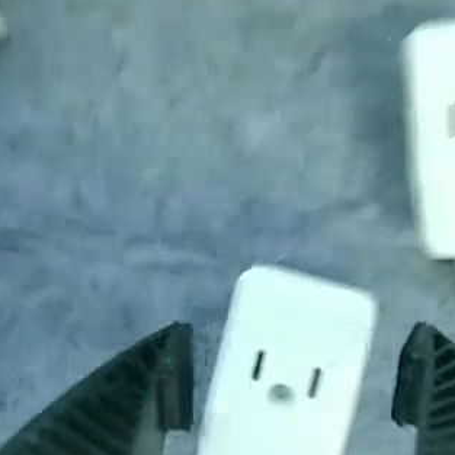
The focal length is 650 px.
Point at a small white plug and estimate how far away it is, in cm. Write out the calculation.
Position in the image: (297, 336)
Opposite edges: (210, 388), (350, 423)
Size in pixels = √((350 - 210)² + (423 - 388)²) = 144 px
True size ≈ 3.3 cm
Depth = focal length · true size / size in pixels = 650 · 3.3 / 144 = 14.9 cm
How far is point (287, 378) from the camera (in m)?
0.15
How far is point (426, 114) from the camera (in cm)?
15.8
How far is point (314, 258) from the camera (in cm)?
17.1
